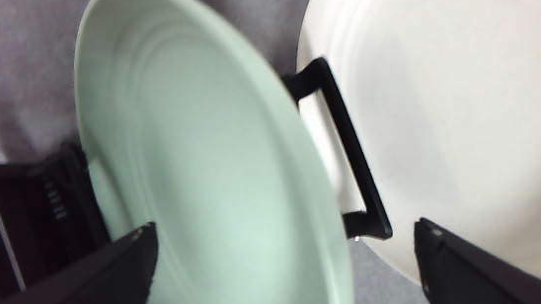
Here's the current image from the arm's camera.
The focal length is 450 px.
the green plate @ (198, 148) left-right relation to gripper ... Left.
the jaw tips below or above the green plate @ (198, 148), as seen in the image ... Below.
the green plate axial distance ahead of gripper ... 7.6 cm.
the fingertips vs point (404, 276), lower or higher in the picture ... Higher.
